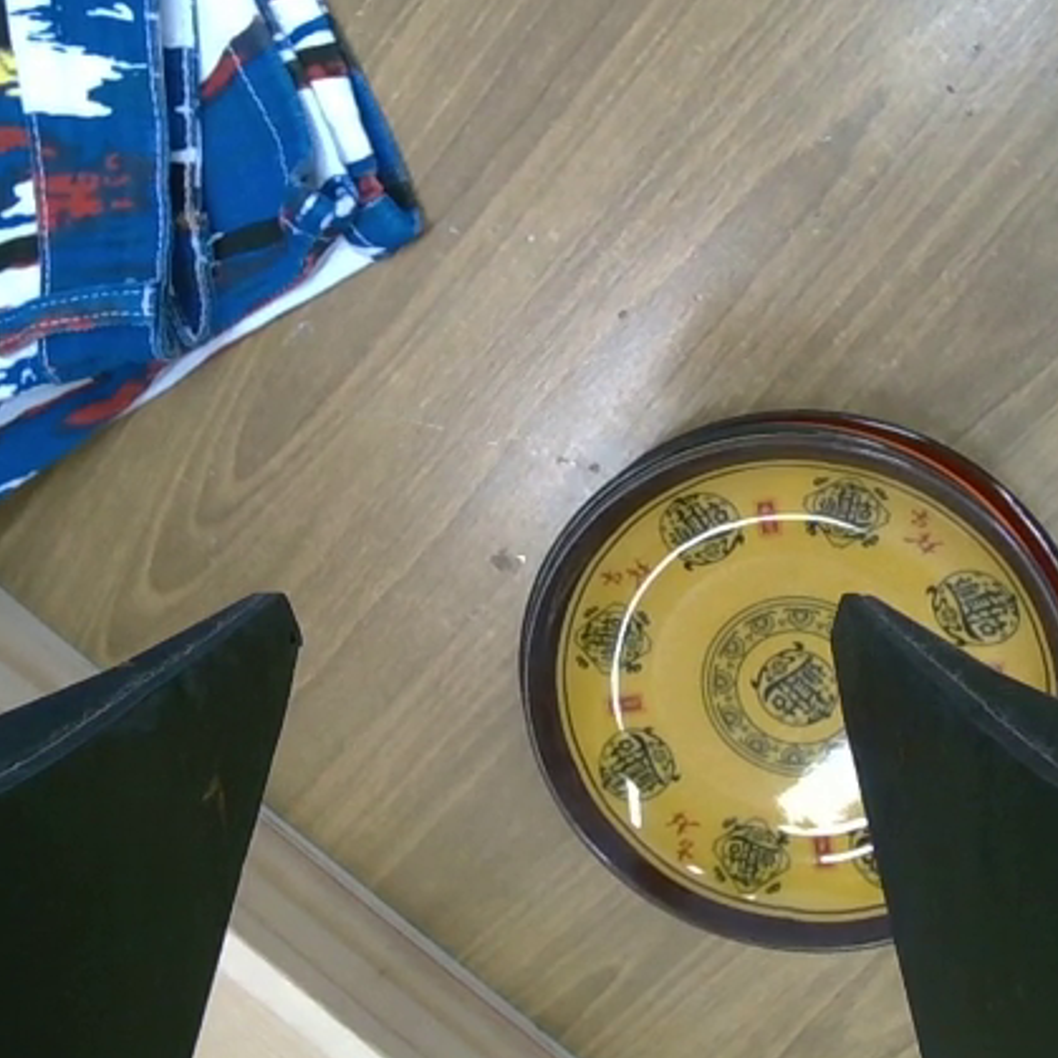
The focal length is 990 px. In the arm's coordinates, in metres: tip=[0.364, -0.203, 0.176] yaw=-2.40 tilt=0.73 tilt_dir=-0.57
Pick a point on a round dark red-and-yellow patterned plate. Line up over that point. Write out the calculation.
Round dark red-and-yellow patterned plate: at (683, 607)
Where the gripper would land: (682, 483)
Gap right in the picture: about -0.001 m
Gap up in the picture: about -0.038 m
Picture right, in the arm's axes = (cos(yaw), sin(yaw)) = (cos(-2.40), sin(-2.40)) = (-0.737, -0.675)
Picture up, in the arm's axes = (-sin(yaw), cos(yaw)) = (0.675, -0.737)
Move = gap right * picture right + gap up * picture up = -0.001 * (-0.737, -0.675) + (-0.038) * (0.675, -0.737) = (-0.025, 0.029) m
Target = tip + move = (0.364, -0.203) + (-0.025, 0.029) = (0.339, -0.174) m
Distance to move = sqrt((-0.025)^2 + 0.029^2) = 0.038 m
Already lined up (within 0.02 m)? 0.038 >= 0.02, so no
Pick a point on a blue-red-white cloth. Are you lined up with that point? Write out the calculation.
Blue-red-white cloth: at (94, 145)
Where the gripper would land: (682, 483)
Gap right in the picture: about -0.175 m
Gap up in the picture: about 0.096 m
Picture right, in the arm's axes = (cos(yaw), sin(yaw)) = (cos(-2.40), sin(-2.40)) = (-0.737, -0.675)
Picture up, in the arm's axes = (-sin(yaw), cos(yaw)) = (0.675, -0.737)
Move = gap right * picture right + gap up * picture up = -0.175 * (-0.737, -0.675) + 0.096 * (0.675, -0.737) = (0.194, 0.047) m
Target = tip + move = (0.364, -0.203) + (0.194, 0.047) = (0.558, -0.156) m
Distance to move = sqrt(0.194^2 + 0.047^2) = 0.200 m
Lined up (within 0.02 m)? 0.200 >= 0.02, so no
